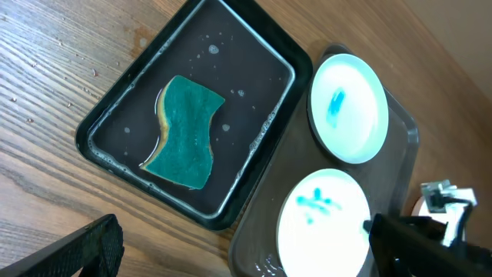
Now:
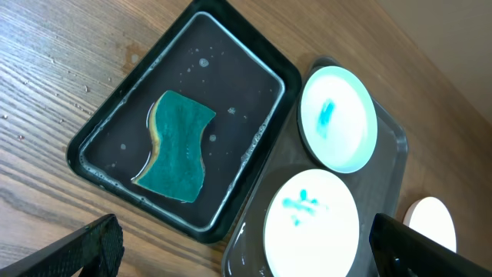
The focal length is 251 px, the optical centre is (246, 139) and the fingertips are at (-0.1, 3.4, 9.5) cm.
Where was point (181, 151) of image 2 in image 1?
[189, 138]
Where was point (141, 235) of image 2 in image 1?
[149, 220]
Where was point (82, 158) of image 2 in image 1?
[91, 142]
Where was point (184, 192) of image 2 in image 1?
[192, 179]
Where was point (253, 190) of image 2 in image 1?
[261, 179]
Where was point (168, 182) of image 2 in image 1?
[176, 169]
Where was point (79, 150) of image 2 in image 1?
[88, 134]
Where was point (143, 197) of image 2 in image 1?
[151, 183]
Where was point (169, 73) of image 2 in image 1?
[178, 58]
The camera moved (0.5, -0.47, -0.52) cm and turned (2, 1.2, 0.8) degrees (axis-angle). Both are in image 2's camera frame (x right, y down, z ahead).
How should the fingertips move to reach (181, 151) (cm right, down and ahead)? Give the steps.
In image 1: (189, 138)
Lens distortion: small
With the camera's turn undone = (189, 138) rotated by (-2, -1.2, -0.8) degrees = (183, 148)
Shift in y = 148 − 151 = -3 px, too small to triangulate
Depth ≈ 27.9 cm
Right of the camera = (x − centre x) × depth ÷ focal length = (181 − 246) × 27.9 ÷ 251 = -7.2 cm
Down from the camera = (y − centre y) × depth ÷ focal length = (151 − 139) × 27.9 ÷ 251 = 1.3 cm
Offset = (right, down, depth) − fingertips = (-7.2, 1.3, 27.9) − (-0.1, 3.4, 9.5) = (-7.1, -2.1, 18.4) cm
Between the fingers? no
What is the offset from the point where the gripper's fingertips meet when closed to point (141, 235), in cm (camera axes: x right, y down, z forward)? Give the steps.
In image 1: (149, 220)
Lens distortion: small
With the camera's turn undone = (149, 220) rotated by (-2, -1.2, -0.8) degrees = (143, 232)
Shift in y = 232 − 235 = -3 px, too small to triangulate
Depth ≈ 27.9 cm
Right of the camera ≈ -11.8 cm
Down from the camera ≈ 10.8 cm
Offset = (right, down, depth) − fingertips = (-11.8, 10.8, 27.9) − (-0.1, 3.4, 9.5) = (-11.7, 7.4, 18.4) cm
Between the fingers? no
